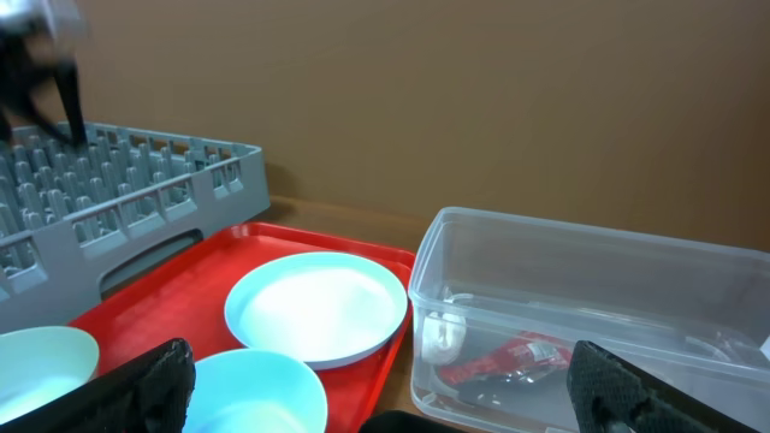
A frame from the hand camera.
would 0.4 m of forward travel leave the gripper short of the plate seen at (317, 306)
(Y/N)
N.
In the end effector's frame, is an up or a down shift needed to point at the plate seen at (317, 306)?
Down.
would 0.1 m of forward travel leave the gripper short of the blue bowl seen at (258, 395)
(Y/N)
Y.
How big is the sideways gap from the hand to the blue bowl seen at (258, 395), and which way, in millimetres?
Left: 94 mm.
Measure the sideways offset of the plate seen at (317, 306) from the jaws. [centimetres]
Left: 7.0 cm.
